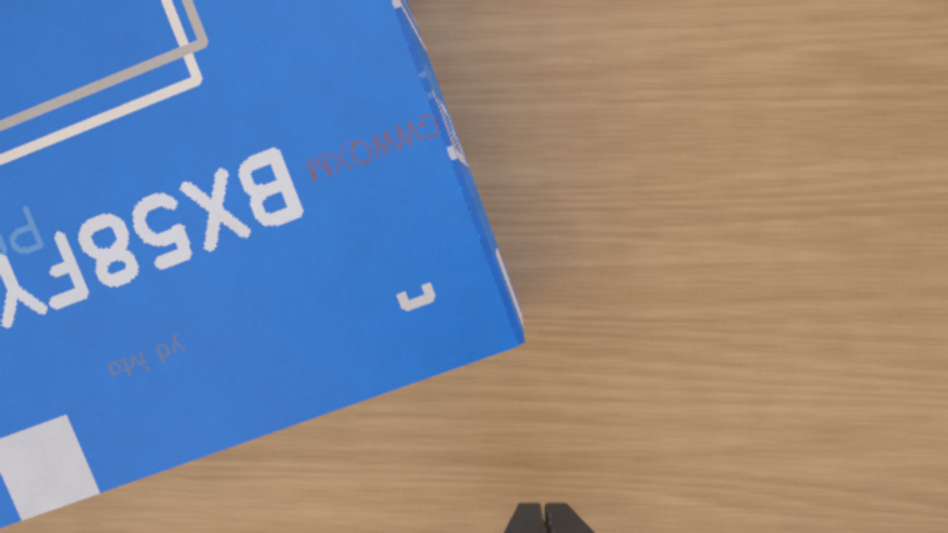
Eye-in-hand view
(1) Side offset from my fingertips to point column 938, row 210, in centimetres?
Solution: Right: 7.4 cm
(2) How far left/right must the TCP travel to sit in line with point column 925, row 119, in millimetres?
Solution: Right: 71 mm
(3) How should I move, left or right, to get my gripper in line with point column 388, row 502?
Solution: Left
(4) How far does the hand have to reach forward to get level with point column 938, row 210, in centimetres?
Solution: Around 0.6 cm
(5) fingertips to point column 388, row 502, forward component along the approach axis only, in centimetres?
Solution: Around 0.9 cm
